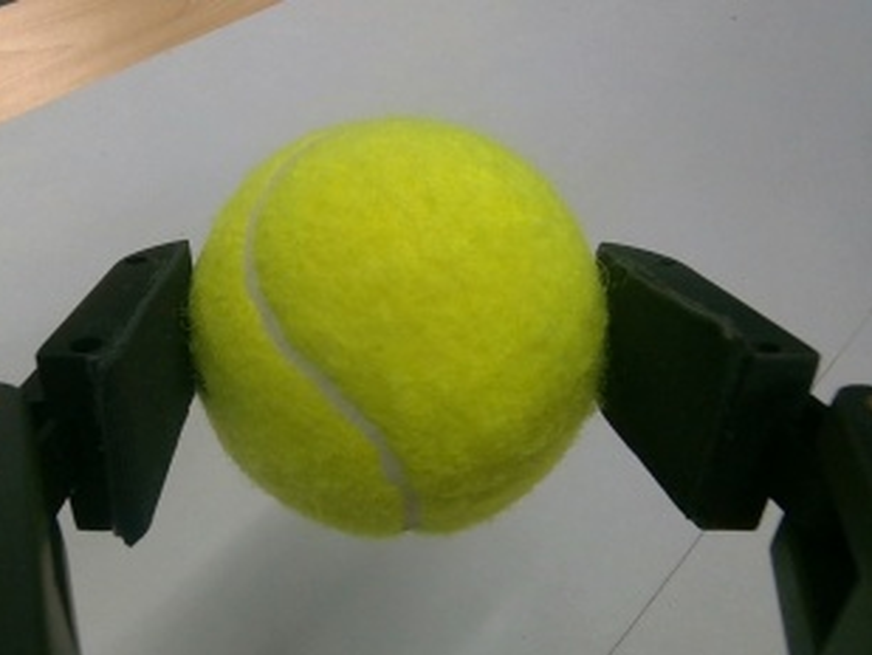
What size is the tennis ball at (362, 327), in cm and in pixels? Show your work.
Physical size: about 6.6 cm
Opposite edges: (194, 336), (605, 316)
Apparent size = sqrt((605 - 194)^2 + (336 - 316)^2) = 411 px
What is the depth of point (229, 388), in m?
0.094
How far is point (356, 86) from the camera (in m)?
0.290
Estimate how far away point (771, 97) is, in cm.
32.4
